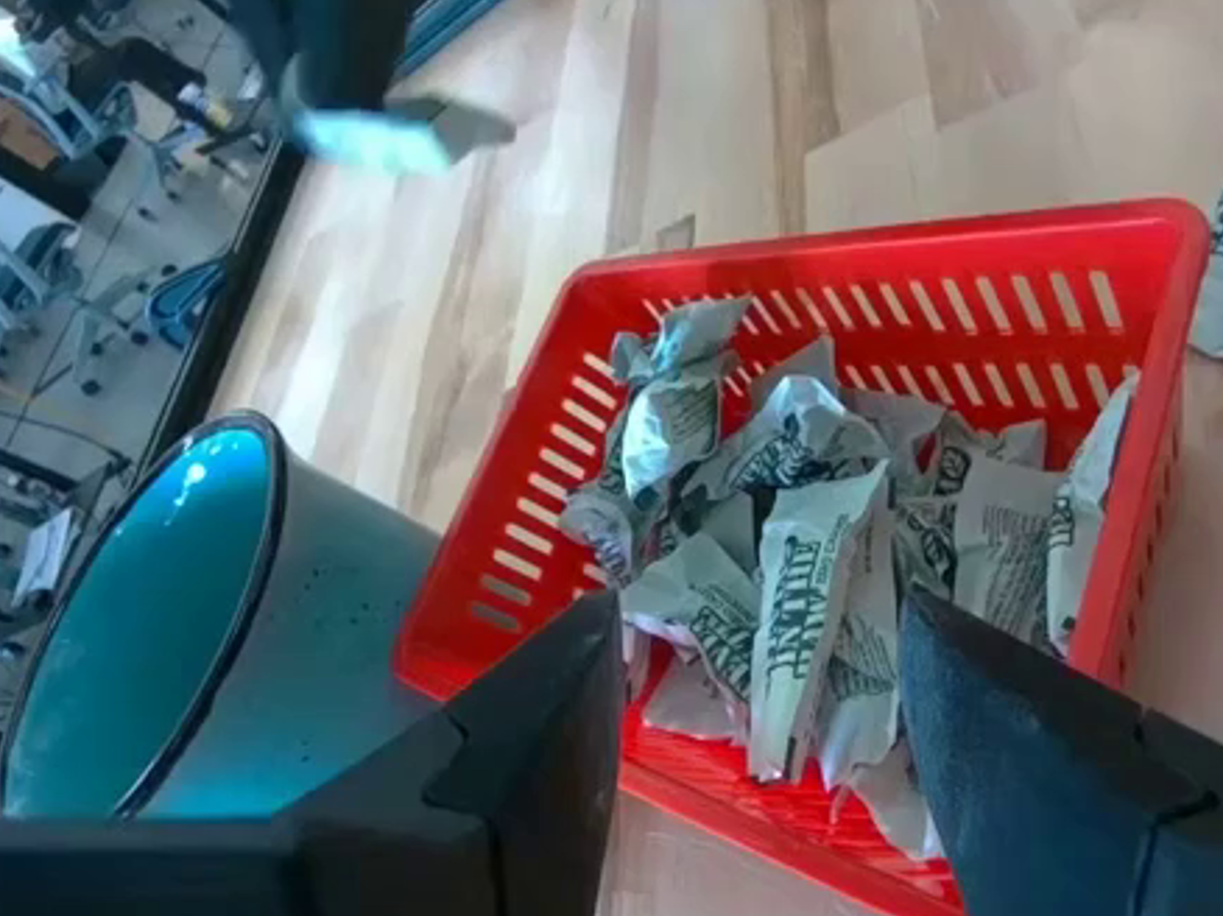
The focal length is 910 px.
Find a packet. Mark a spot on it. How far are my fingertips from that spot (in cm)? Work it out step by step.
Where the fingertips would meet: pixel (765, 633), depth ≈ 11.0 cm
Packet: pixel (805, 545), depth ≈ 17.1 cm
Forward = object depth - fingertip depth = 17.1 - 11.0 = 6.1 cm
Right of the fingertips ≈ 1.3 cm
Down from the fingertips ≈ -0.6 cm
Straight-line distance = √(forward² + right² + down²) = √(6.1² + 1.3² + (-0.6)²) = 6.3 cm
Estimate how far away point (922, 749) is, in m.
0.096
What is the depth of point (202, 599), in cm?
26.3
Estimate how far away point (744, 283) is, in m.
0.206
